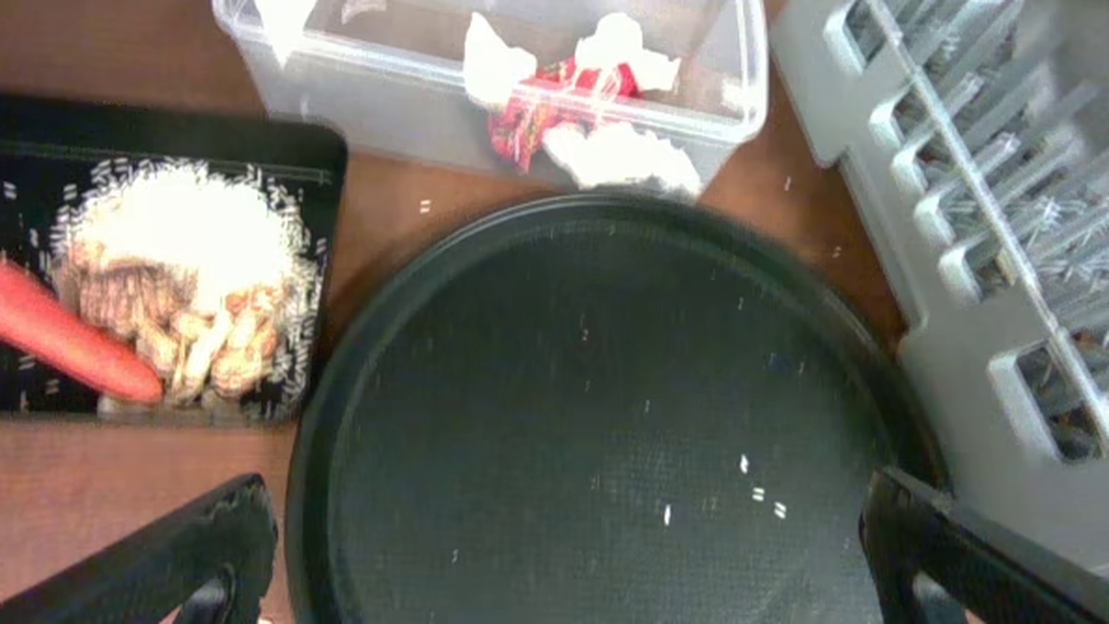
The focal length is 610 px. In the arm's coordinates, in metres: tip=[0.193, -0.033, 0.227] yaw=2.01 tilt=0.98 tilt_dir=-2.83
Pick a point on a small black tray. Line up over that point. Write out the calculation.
Small black tray: pixel (45, 139)
Spot straight below the gripper: (482, 586)
Gap right in the image ≈ -0.276 m
Gap up in the image ≈ 0.231 m
Image right, in the arm's axes = (cos(yaw), sin(yaw)) = (cos(2.01), sin(2.01)) = (-0.425, 0.905)
Image up, in the arm's axes = (-sin(yaw), cos(yaw)) = (-0.905, -0.425)
Move = gap right × image right + gap up × image up = -0.276 × (-0.425, 0.905) + 0.231 × (-0.905, -0.425) = (-0.092, -0.348) m
Goal = tip + move = (0.193, -0.033) + (-0.092, -0.348) = (0.101, -0.381) m
Distance to move = √((-0.092)² + (-0.348)²) = 0.360 m
Lined up already (within 0.02 m)? 0.360 ≥ 0.02, so no
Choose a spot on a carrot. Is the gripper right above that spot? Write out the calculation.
Carrot: pixel (21, 316)
Spot straight below the gripper: (482, 586)
Gap right in the image ≈ -0.226 m
Gap up in the image ≈ 0.107 m
Image right, in the arm's axes = (cos(yaw), sin(yaw)) = (cos(2.01), sin(2.01)) = (-0.425, 0.905)
Image up, in the arm's axes = (-sin(yaw), cos(yaw)) = (-0.905, -0.425)
Move = gap right × image right + gap up × image up = -0.226 × (-0.425, 0.905) + 0.107 × (-0.905, -0.425) = (-0.001, -0.250) m
Goal = tip + move = (0.193, -0.033) + (-0.001, -0.250) = (0.192, -0.283) m
Distance to move = √((-0.001)² + (-0.250)²) = 0.250 m
Lined up (within 0.02 m)? 0.250 ≥ 0.02, so no
